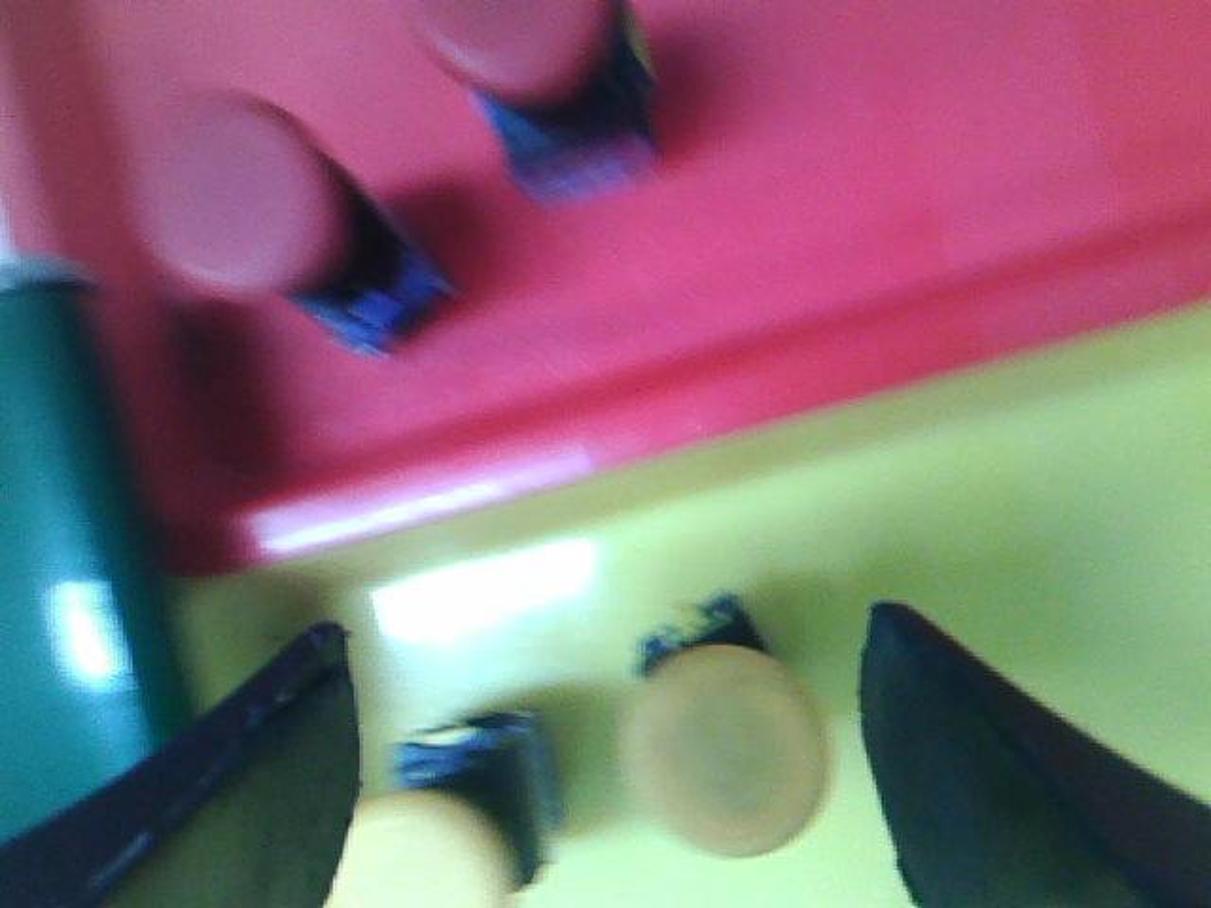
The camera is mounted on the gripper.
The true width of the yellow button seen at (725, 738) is 3.7 cm.
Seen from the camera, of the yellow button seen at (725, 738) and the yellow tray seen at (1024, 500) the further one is the yellow tray.
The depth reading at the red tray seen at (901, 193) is 23.9 cm.
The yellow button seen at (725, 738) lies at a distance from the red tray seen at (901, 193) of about 14.6 cm.
